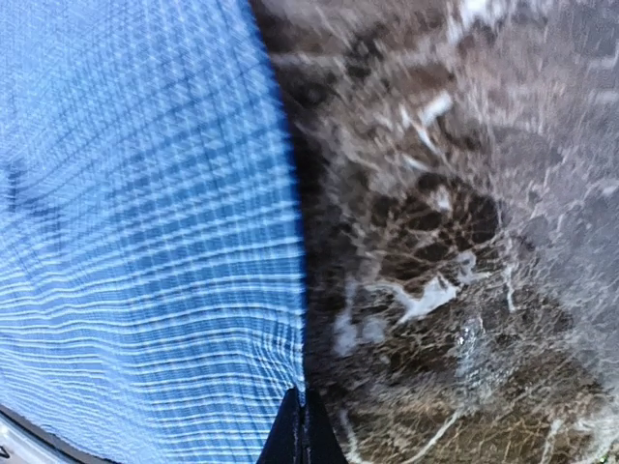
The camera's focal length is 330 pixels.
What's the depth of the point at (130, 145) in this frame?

Its depth is about 103 mm.

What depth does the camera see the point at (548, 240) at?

The point at (548, 240) sits about 79 mm away.

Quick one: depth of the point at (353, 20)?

That's 82 mm.

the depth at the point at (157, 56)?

Around 94 mm.

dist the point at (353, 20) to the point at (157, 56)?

65 mm or so.

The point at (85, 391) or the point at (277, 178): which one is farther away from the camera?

I'd go with the point at (85, 391).

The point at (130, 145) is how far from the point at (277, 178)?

About 55 mm apart.

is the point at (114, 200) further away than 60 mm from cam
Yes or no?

yes

